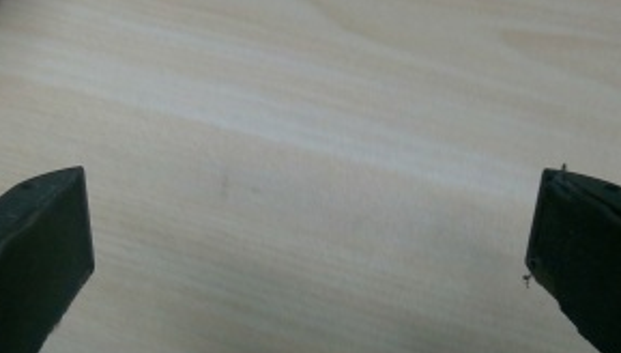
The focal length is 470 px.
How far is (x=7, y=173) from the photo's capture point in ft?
0.462

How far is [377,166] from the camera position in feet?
0.480

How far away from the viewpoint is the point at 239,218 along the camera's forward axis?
0.450ft

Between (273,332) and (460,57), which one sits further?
(460,57)

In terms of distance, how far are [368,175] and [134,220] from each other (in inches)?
2.83

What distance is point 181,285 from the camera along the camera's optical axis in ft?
0.419

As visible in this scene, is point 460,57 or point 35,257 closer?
point 35,257

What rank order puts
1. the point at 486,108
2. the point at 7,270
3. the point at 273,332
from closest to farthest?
the point at 7,270
the point at 273,332
the point at 486,108

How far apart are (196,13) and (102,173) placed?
0.073 meters

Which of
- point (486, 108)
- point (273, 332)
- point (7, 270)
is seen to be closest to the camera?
point (7, 270)

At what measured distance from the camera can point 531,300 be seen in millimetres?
130

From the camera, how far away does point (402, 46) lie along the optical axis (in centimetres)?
16.8

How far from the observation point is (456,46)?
0.169 meters

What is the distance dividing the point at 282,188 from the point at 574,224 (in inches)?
3.14

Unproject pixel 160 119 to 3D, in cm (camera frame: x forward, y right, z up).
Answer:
(15.2, -5.0, 1.9)

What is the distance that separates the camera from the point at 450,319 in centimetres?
12.7

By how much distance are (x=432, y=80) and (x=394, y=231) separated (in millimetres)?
57

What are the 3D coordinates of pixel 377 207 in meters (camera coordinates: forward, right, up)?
(0.140, 0.019, -0.009)

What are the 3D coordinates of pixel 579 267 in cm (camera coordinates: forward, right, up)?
(8.3, 4.5, -1.5)

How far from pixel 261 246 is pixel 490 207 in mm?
68

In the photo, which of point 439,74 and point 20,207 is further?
point 439,74

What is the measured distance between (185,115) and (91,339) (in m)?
0.073

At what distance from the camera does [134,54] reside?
0.538 ft
